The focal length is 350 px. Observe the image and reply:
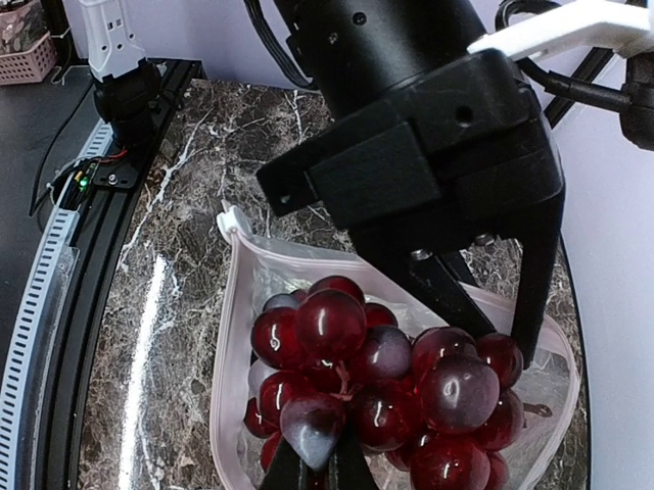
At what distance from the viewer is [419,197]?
62 mm

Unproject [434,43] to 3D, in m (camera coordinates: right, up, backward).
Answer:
(0.028, 0.048, -0.070)

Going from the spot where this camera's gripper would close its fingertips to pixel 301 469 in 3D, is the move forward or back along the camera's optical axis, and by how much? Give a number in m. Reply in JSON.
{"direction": "back", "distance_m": 0.029}

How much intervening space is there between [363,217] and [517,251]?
54.0cm

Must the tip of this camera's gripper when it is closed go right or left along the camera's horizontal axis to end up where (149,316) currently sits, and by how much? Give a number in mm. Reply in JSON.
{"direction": "left", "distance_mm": 194}

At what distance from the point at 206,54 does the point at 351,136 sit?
64.8 centimetres

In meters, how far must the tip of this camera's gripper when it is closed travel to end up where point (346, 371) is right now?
0.018

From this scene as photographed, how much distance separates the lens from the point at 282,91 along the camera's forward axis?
575 millimetres

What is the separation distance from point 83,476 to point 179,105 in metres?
0.547

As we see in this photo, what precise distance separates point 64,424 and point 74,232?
0.245 metres

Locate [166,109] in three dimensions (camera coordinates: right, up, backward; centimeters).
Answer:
(-24.6, 22.1, -50.3)

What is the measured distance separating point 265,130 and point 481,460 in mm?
526

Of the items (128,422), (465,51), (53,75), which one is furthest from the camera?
(53,75)

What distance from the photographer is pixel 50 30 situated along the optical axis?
44.4 cm

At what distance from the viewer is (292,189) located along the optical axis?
0.262 feet

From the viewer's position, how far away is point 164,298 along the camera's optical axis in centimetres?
38.0

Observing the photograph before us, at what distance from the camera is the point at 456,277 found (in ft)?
0.384

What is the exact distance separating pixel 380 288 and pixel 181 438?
30.6 centimetres

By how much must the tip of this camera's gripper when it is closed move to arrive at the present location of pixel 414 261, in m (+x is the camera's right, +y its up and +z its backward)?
(0.030, 0.047, -0.012)

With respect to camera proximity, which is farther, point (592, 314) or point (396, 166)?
point (592, 314)

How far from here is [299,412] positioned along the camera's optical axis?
73mm

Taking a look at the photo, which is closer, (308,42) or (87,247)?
(308,42)

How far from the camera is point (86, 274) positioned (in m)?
0.372

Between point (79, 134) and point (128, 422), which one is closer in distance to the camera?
point (128, 422)

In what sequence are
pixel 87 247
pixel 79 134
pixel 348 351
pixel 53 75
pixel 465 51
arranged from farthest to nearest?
pixel 53 75 > pixel 79 134 > pixel 87 247 > pixel 348 351 > pixel 465 51

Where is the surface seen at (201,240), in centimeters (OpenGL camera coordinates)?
(-14.5, 0.7, -42.2)

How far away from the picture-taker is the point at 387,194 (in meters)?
0.065
